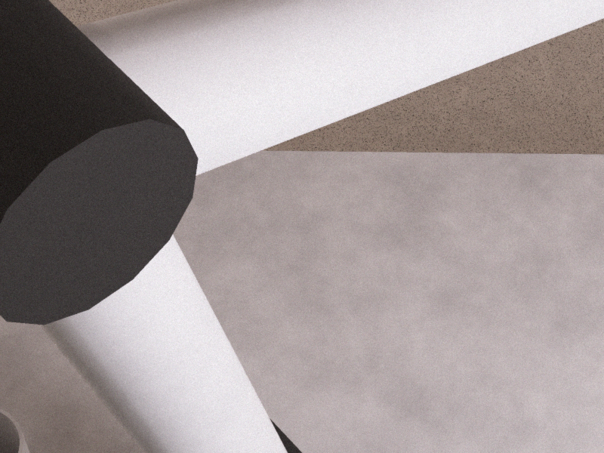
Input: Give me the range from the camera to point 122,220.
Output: Roughly 552 millimetres.
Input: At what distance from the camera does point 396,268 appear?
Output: Roughly 1309 millimetres.
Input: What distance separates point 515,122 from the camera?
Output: Roughly 2200 millimetres.
